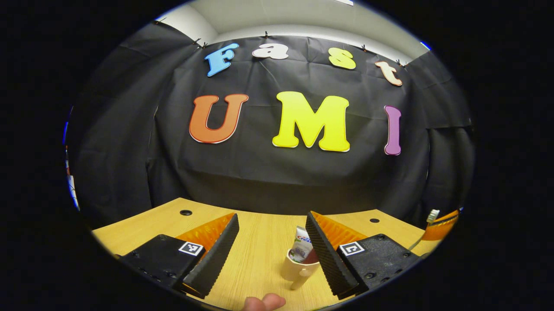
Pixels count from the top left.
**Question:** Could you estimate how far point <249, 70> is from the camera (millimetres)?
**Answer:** 596 millimetres.

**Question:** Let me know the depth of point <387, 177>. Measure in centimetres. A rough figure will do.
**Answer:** Depth: 55 centimetres.

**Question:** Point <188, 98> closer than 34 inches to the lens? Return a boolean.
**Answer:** true

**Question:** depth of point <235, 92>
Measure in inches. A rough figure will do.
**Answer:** Approximately 23 inches.

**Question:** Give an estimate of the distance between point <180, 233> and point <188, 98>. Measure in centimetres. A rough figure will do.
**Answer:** My estimate is 70 centimetres.

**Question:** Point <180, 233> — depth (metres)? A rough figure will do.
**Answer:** I'd estimate 0.27 metres.

